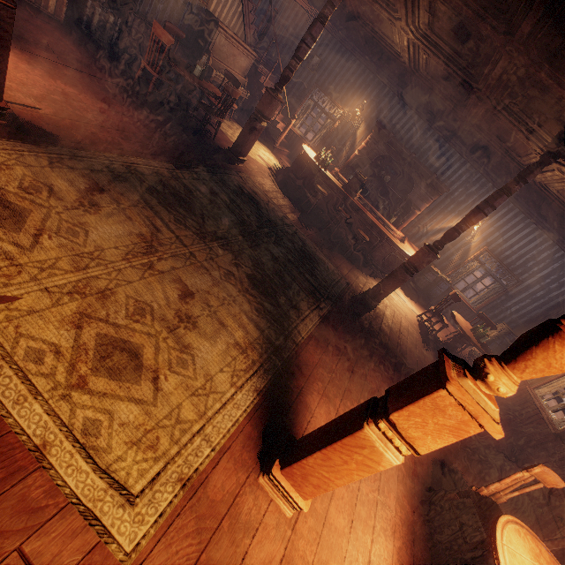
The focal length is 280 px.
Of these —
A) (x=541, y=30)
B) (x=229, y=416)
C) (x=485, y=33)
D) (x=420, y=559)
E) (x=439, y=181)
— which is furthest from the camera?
(x=439, y=181)

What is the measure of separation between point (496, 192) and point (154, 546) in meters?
6.12

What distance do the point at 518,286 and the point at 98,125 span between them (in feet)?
38.1

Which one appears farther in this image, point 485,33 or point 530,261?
point 530,261

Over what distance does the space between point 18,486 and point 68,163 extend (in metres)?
2.99

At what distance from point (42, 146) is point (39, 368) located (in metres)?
2.55

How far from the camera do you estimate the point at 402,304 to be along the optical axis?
7.79 m

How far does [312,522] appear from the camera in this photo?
2227 mm

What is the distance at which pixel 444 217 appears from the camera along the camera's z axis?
9422 mm

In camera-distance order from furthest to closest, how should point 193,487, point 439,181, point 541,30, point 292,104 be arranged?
point 292,104 → point 439,181 → point 541,30 → point 193,487

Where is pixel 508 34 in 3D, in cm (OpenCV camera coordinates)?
(264, -289, 330)

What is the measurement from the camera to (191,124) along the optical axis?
6426 mm

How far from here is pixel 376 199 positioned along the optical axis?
1008 centimetres

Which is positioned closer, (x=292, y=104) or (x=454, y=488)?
(x=454, y=488)

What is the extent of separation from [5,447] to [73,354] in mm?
579

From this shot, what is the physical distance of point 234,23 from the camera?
26.6 feet

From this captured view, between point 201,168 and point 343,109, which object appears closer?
point 201,168

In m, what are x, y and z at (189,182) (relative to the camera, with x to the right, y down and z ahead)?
(-1.49, -1.60, 4.51)

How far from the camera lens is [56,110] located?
3598 millimetres

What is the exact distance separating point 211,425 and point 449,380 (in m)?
1.71

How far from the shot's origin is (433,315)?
286 inches

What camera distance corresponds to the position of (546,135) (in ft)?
14.5

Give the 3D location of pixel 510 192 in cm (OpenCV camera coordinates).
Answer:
(376, -149, 465)
